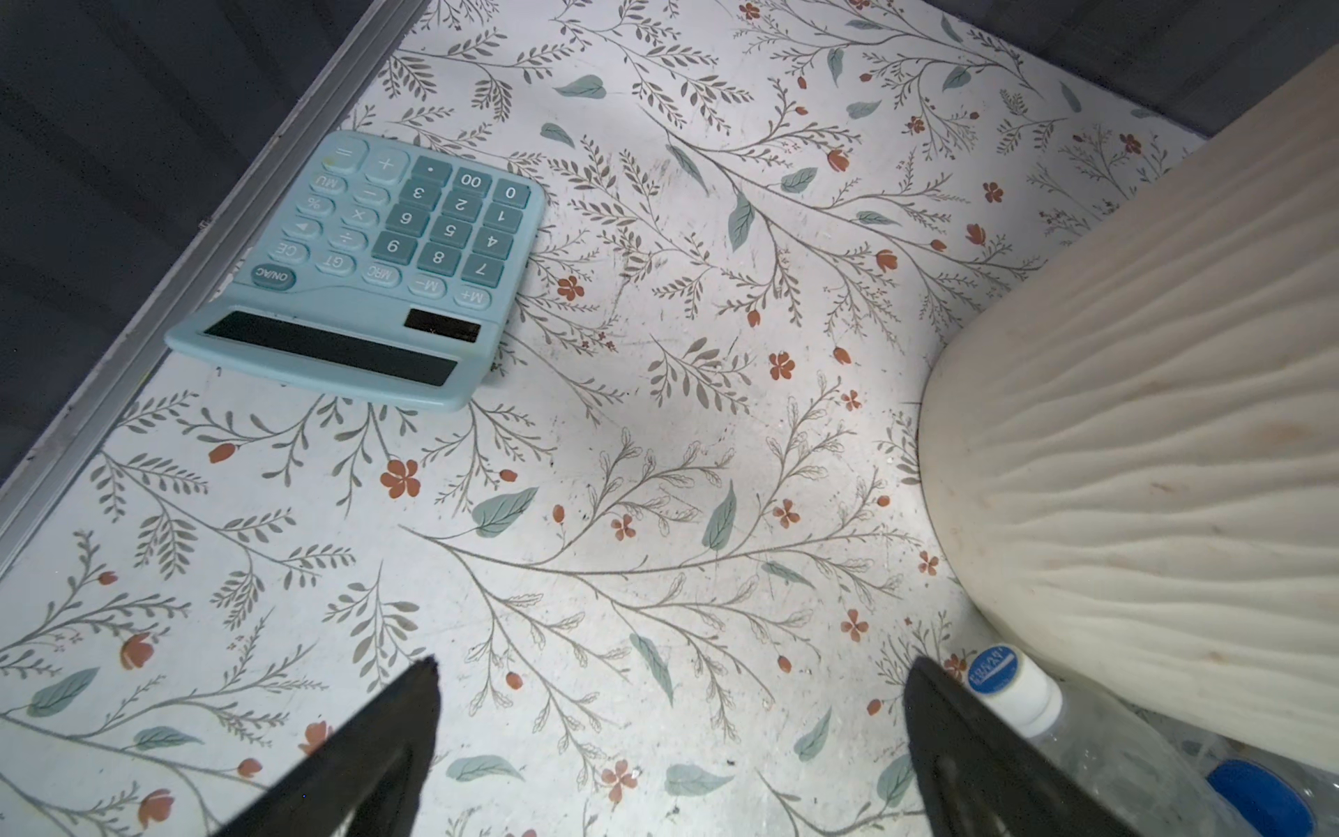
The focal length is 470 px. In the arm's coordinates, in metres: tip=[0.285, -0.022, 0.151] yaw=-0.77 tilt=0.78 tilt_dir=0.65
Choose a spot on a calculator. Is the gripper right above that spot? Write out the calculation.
Calculator: pixel (365, 303)
Spot straight below the gripper: (623, 626)
Gap right in the image ≈ -0.125 m
Gap up in the image ≈ 0.136 m
Image right, in the arm's axes = (cos(yaw), sin(yaw)) = (cos(-0.77), sin(-0.77)) = (0.718, -0.696)
Image up, in the arm's axes = (-sin(yaw), cos(yaw)) = (0.696, 0.718)
Move = gap right · image right + gap up · image up = -0.125 · (0.718, -0.696) + 0.136 · (0.696, 0.718) = (0.005, 0.185) m
Target = tip + move = (0.285, -0.022) + (0.005, 0.185) = (0.290, 0.163) m
Length of the move = √(0.005² + 0.185²) = 0.185 m
Lined up (within 0.02 m)? 0.185 ≥ 0.02, so no
